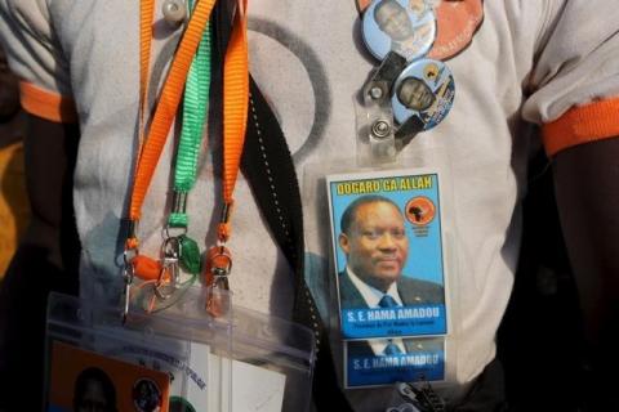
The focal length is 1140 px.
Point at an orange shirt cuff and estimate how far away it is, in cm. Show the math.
Pixel: (47, 103)
Opposite edges: (19, 90), (76, 117)
Apparent span = sqrt((76 - 19)^2 + (117 - 90)^2) = 63 px
Actual span: about 4.3 cm
Distance from the camera = focal length * actual span / apparent span = 1140 * 4.3 / 63 = 77.8 cm
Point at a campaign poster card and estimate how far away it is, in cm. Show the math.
Pixel: (388, 254)
Opposite edges: (381, 173), (396, 336)
Apparent span = sqrt((396 - 381)^2 + (336 - 173)^2) = 164 px
Actual span: about 9.3 cm
Distance from the camera = focal length * actual span / apparent span = 1140 * 9.3 / 164 = 64.6 cm
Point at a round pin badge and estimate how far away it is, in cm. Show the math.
Pixel: (423, 93)
Opposite edges: (401, 124), (442, 63)
Apparent span = sqrt((442 - 401)^2 + (124 - 63)^2) = 73 px
Actual span: about 4.1 cm
Distance from the camera = focal length * actual span / apparent span = 1140 * 4.1 / 73 = 64.0 cm
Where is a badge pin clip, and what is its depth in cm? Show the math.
Pixel: (169, 268)
Opposite edges: (164, 299), (173, 237)
Apparent span = sqrt((173 - 164)^2 + (299 - 237)^2) = 63 px
Actual span: about 3.6 cm
Distance from the camera = focal length * actual span / apparent span = 1140 * 3.6 / 63 = 65.1 cm
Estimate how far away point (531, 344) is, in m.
0.807
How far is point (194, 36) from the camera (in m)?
0.644
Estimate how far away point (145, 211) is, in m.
0.678
